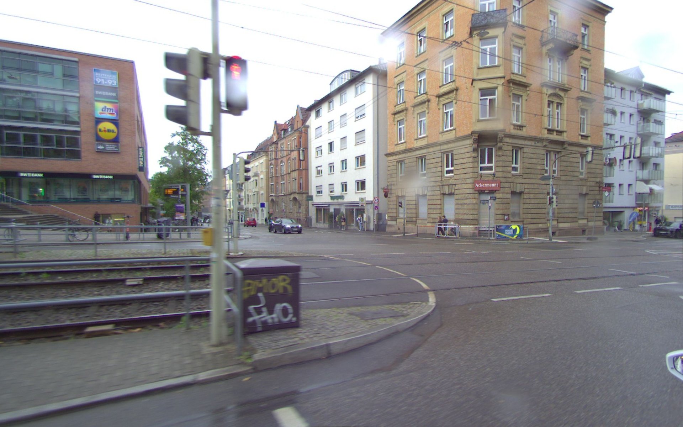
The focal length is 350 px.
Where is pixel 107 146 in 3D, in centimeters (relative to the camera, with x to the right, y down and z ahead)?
(-2380, -673, 3530)

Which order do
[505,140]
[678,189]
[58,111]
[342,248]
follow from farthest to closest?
[678,189]
[58,111]
[505,140]
[342,248]

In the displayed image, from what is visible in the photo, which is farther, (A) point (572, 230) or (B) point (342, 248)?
(A) point (572, 230)

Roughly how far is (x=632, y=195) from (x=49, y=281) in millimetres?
54563

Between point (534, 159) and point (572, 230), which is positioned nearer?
point (534, 159)

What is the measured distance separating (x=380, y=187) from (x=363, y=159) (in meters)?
6.33

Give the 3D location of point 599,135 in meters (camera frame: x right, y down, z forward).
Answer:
(28.53, -8.60, 39.05)

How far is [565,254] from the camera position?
1425 cm

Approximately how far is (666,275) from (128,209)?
1693 inches

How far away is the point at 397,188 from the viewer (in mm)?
34760

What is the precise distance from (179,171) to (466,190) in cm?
3530

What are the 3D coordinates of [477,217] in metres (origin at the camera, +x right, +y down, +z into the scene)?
(10.27, 0.15, 26.93)

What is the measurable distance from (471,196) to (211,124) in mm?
25380

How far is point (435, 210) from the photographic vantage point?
99.0 feet

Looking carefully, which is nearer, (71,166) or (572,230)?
(572,230)

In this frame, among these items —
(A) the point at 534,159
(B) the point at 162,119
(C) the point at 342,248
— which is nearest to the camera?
(B) the point at 162,119

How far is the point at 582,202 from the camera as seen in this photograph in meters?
31.7

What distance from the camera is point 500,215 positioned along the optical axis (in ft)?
86.0

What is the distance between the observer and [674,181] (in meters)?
65.2

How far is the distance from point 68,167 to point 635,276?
43.0 m

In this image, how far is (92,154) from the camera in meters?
34.9

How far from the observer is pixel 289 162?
63219 millimetres

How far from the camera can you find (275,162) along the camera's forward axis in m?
69.1
